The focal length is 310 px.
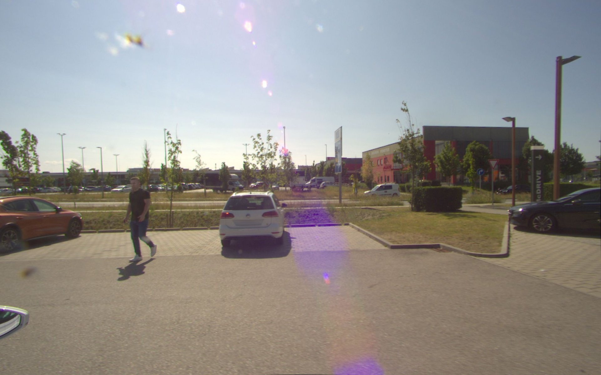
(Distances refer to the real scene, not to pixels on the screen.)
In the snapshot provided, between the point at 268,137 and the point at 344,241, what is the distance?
945 cm

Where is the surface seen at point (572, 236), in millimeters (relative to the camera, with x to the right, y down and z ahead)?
(8283, 1277, 9373)

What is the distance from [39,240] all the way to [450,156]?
169ft

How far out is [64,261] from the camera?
706 centimetres

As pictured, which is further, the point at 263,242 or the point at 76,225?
the point at 76,225

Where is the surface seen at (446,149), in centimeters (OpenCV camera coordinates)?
(2421, -696, 5125)

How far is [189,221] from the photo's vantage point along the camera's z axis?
1920 cm

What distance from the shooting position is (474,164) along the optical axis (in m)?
43.8

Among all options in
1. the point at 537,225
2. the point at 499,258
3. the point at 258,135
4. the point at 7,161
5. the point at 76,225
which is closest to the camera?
the point at 499,258

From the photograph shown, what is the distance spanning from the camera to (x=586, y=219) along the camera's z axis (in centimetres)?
921

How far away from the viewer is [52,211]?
10017 millimetres

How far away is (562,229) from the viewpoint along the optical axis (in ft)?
31.3

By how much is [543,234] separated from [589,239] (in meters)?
1.09

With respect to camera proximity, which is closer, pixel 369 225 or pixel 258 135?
pixel 369 225

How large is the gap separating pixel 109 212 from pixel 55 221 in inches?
454

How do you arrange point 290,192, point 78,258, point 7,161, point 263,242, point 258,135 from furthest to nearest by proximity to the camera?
point 290,192 → point 7,161 → point 258,135 → point 263,242 → point 78,258

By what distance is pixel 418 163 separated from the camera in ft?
59.6

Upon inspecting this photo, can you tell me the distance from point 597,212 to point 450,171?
143ft

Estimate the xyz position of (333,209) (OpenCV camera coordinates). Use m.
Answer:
(2.17, 1.03, 20.64)

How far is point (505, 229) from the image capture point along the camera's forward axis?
1028 centimetres

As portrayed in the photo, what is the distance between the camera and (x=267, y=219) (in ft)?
25.6

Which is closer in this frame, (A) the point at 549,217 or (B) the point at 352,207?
(A) the point at 549,217

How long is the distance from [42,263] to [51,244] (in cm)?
322
